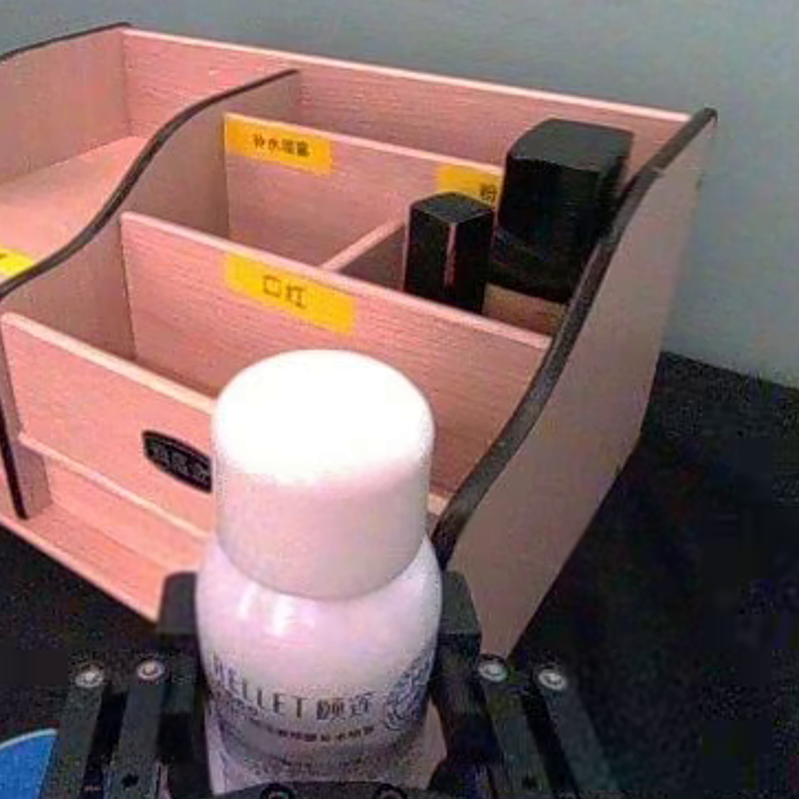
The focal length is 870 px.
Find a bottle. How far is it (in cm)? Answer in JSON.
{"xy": [320, 575], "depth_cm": 12.2}
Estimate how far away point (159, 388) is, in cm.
24.1
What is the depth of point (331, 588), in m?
0.12
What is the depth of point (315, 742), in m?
0.13
